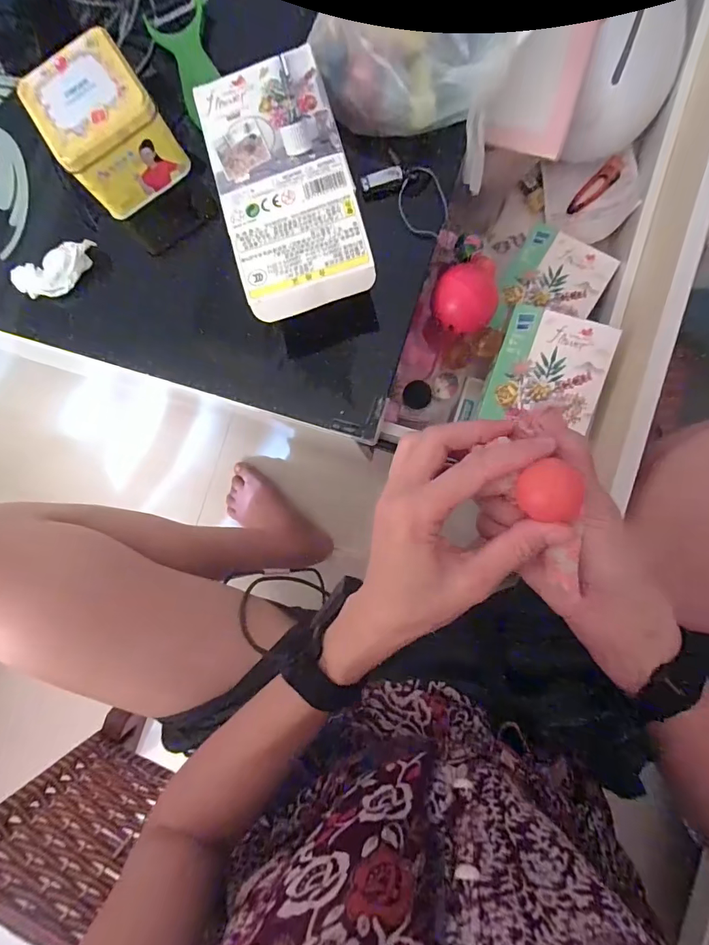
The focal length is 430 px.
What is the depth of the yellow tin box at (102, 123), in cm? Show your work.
Edge pixels: (55, 54), (153, 201)
Physical span ≈ 15.2 cm
Span in pixels = sqrt((153 - 55)^2 + (201 - 54)^2) = 177 px
Depth = focal length * physical span / span in pixels = 430 * 15.2 / 177 = 36.9 cm
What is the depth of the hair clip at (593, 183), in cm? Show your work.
Edge pixels: (622, 158), (568, 215)
Physical span ≈ 9.1 cm
Span in pixels = sqrt((622 - 568)^2 + (215 - 158)^2) = 79 px
Depth = focal length * physical span / span in pixels = 430 * 9.1 / 79 = 49.5 cm
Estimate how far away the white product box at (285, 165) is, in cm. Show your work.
Edge pixels: (249, 66), (318, 308)
Physical span ≈ 19.6 cm
Span in pixels = sqrt((318 - 249)^2 + (308 - 66)^2) = 252 px
Depth = focal length * physical span / span in pixels = 430 * 19.6 / 252 = 33.4 cm
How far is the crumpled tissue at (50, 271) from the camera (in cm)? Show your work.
Edge pixels: (13, 286), (96, 245)
Physical span ≈ 8.6 cm
Span in pixels = sqrt((96 - 13)^2 + (286 - 245)^2) = 93 px
Depth = focal length * physical span / span in pixels = 430 * 8.6 / 93 = 39.8 cm
